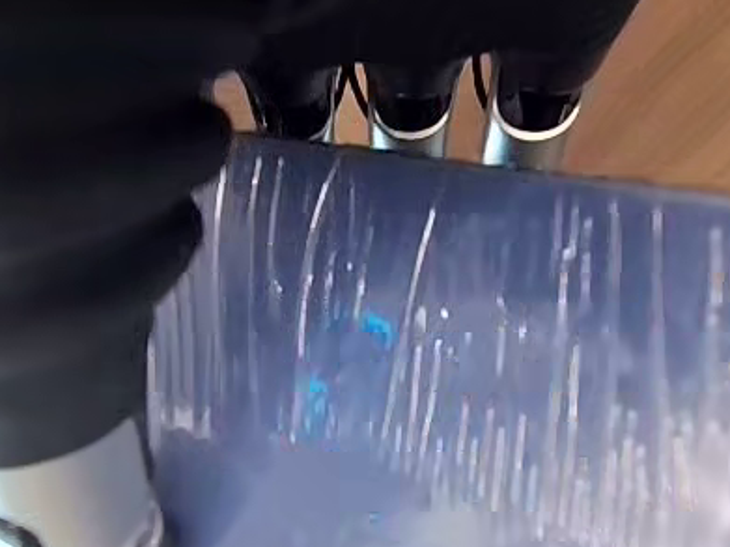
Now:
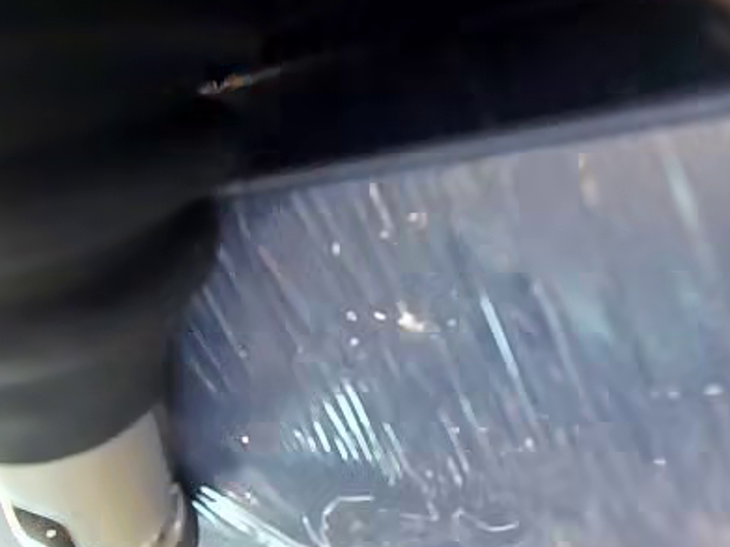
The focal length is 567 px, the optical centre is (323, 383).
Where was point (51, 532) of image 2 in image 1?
on the gripper
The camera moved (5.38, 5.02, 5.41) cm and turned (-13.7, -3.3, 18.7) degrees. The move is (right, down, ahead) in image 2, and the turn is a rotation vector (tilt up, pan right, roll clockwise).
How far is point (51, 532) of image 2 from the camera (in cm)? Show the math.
Same point in image 1: it moves with the camera, so can't triangulate
Estimated depth: about 8.2 cm
